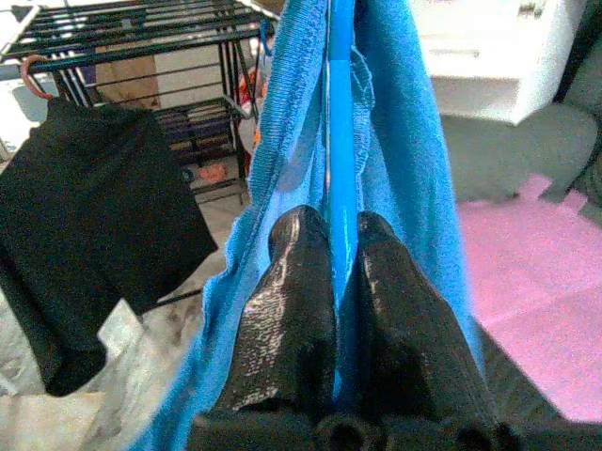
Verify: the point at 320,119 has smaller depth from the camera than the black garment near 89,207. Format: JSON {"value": true}
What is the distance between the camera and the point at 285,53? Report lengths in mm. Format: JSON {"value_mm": 115}
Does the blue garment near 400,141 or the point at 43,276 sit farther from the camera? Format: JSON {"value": "point at 43,276"}
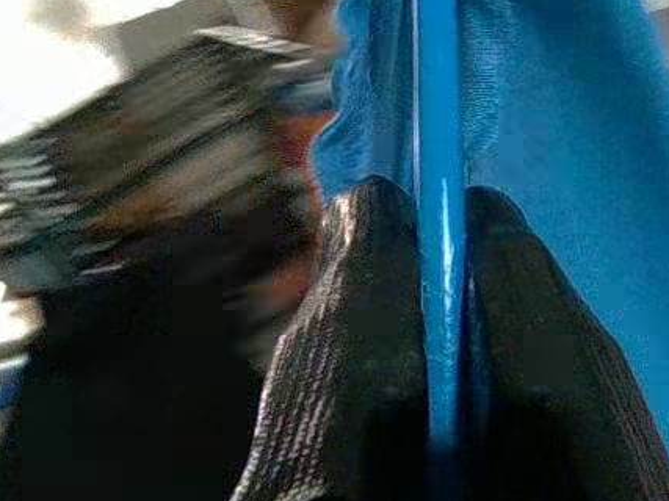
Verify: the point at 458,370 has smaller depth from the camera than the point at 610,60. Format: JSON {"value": true}
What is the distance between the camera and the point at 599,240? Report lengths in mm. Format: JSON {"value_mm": 129}
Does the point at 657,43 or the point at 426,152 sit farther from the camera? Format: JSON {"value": "point at 657,43"}
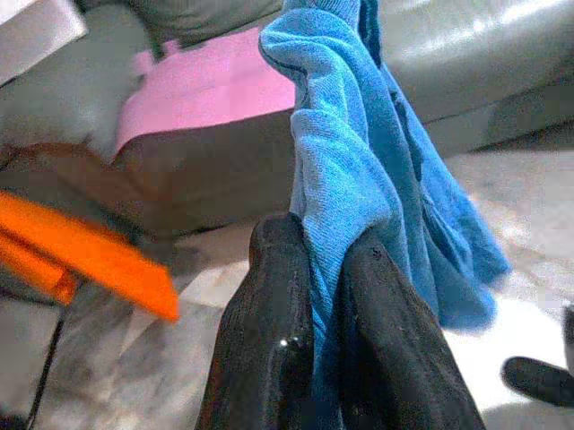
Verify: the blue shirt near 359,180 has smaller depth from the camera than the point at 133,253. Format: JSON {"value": true}
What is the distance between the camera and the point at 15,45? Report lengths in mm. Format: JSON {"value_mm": 842}
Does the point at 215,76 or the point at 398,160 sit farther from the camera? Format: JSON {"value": "point at 215,76"}
